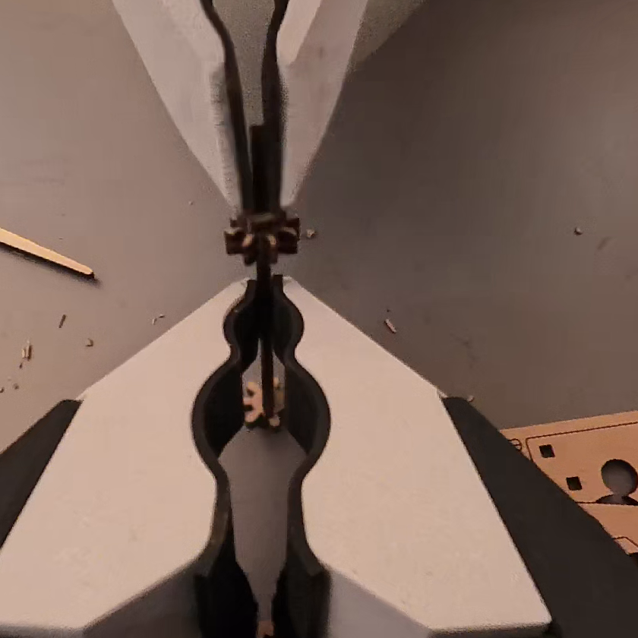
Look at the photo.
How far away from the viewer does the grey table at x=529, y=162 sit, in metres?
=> about 0.212 m
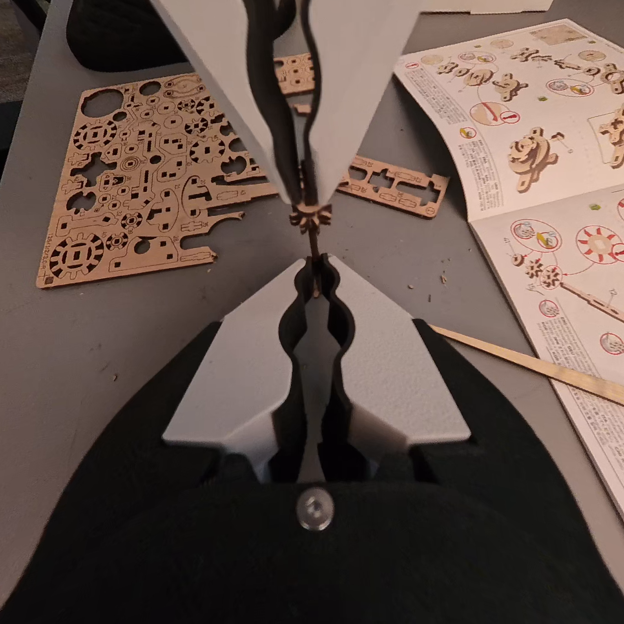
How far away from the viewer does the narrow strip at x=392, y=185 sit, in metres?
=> about 0.178 m
